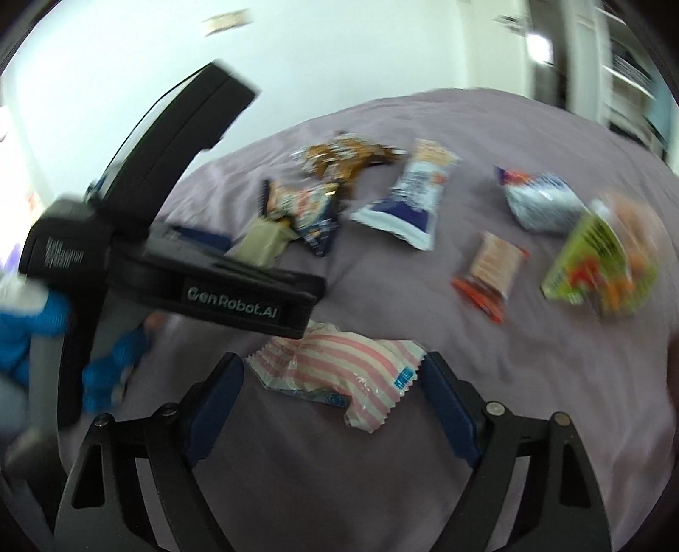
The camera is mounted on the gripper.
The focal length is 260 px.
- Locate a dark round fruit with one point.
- I can't see the dark round fruit here.
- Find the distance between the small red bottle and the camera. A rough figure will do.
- I don't see the small red bottle anywhere in the frame.
